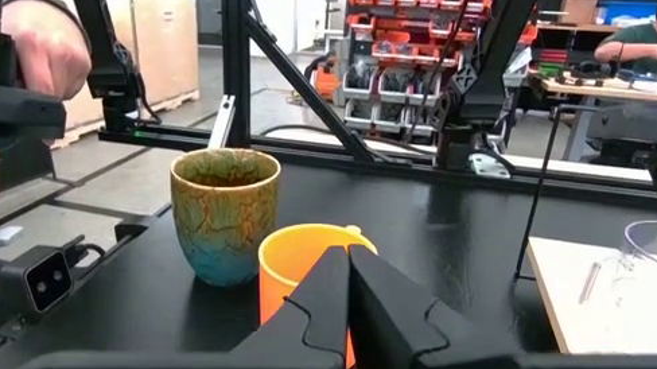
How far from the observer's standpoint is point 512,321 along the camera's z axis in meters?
0.397

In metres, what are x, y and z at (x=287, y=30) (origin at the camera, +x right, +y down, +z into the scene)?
(-0.458, -1.689, 4.762)

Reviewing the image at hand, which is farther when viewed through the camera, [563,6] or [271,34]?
[563,6]

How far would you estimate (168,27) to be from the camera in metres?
3.483

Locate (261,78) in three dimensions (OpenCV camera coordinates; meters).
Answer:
(-0.705, -1.106, 4.537)

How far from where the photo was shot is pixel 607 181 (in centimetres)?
67.9

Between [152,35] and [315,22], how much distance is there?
6.727 ft

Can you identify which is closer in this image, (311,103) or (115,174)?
(311,103)

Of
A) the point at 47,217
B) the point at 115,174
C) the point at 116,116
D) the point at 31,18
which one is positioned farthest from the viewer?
the point at 115,174

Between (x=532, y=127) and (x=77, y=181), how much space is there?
3279mm

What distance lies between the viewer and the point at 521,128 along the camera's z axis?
3491 millimetres

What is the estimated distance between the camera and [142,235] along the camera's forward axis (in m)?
0.484

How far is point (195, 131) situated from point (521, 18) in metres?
0.552

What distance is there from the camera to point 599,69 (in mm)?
2234

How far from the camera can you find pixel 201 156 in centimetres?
41.7

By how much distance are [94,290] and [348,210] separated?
309 millimetres

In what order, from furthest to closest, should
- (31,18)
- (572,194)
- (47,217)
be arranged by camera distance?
1. (47,217)
2. (572,194)
3. (31,18)

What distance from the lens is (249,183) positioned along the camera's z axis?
0.433 meters

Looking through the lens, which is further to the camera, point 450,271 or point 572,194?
point 572,194

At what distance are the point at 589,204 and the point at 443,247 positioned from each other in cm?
27.4

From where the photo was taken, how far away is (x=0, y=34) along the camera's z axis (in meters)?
0.339

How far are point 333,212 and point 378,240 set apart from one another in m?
0.085

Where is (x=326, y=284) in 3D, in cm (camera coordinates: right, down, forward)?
(-0.1, 1.8, 8.0)
